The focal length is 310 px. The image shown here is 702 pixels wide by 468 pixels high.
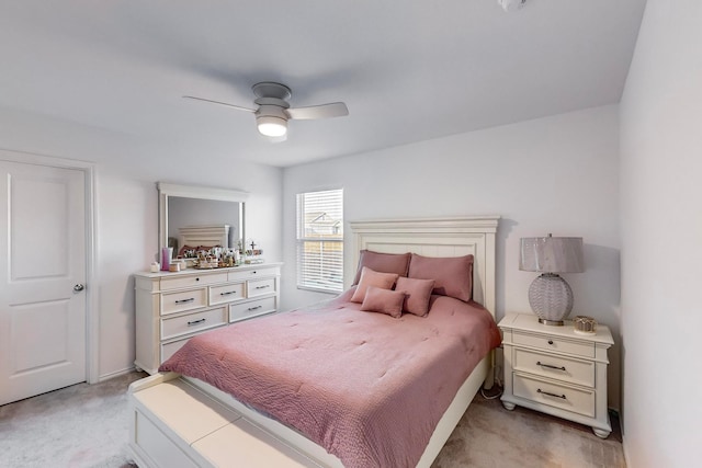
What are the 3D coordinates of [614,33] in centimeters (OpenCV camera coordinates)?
(131, -100, 155)

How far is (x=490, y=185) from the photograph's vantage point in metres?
2.94

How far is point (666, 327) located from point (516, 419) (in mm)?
1602

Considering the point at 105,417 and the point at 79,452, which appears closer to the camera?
the point at 79,452

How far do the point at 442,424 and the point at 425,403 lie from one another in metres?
0.42

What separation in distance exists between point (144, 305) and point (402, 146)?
3.14 metres

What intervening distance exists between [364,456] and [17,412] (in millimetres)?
2960

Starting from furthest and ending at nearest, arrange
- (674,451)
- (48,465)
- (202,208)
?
(202,208)
(48,465)
(674,451)

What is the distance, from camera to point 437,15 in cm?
143

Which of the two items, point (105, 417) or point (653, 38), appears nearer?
point (653, 38)

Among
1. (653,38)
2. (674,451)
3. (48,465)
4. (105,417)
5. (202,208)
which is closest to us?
(674,451)

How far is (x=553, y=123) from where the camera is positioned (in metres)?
2.63

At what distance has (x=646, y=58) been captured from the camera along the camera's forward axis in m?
1.39

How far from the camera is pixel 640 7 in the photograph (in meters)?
1.35

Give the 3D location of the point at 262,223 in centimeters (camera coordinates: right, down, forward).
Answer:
(-126, -16, 443)

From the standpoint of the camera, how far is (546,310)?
241 cm

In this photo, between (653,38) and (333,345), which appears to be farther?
(333,345)

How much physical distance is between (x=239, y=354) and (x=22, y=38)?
6.58 ft

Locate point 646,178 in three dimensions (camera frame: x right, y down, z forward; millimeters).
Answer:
(1349, -255, 1417)

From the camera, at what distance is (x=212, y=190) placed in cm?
374

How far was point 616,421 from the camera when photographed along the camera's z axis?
226cm

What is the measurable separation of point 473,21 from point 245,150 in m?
2.90

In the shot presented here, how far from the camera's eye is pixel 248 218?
423 centimetres
